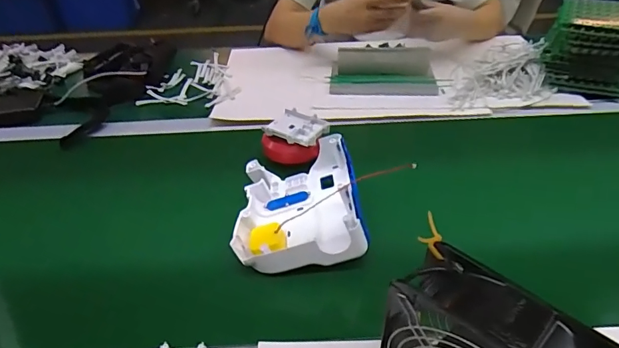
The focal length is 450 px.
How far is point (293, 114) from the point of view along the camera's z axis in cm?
66.3

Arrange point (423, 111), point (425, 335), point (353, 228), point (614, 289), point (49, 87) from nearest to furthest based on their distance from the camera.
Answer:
point (425, 335) < point (353, 228) < point (423, 111) < point (49, 87) < point (614, 289)

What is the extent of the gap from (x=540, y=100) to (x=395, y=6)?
30.1 cm

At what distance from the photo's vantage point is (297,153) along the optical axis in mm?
634

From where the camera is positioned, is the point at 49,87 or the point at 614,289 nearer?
the point at 49,87

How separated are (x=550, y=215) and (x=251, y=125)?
75.6 cm

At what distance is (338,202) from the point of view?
534mm

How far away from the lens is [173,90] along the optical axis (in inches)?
32.77

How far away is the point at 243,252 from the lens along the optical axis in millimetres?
494

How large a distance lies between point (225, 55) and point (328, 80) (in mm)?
249

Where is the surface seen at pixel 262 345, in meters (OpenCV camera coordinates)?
(-0.043, 0.158, 0.415)

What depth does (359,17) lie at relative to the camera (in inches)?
32.25

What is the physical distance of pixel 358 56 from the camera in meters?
0.85

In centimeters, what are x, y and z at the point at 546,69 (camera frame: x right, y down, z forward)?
(42.7, -18.9, 81.2)

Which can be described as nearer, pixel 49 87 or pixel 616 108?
pixel 616 108

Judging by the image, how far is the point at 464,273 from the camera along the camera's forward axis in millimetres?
317

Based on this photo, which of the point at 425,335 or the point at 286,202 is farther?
the point at 286,202

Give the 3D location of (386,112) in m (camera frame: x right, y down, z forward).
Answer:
(0.132, -0.106, 0.772)

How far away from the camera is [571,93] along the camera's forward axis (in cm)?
78.2

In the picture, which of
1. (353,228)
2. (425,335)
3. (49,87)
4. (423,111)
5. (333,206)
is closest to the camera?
(425,335)

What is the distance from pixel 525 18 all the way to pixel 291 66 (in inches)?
52.00

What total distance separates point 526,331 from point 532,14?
183.4 centimetres

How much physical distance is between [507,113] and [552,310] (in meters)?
0.55
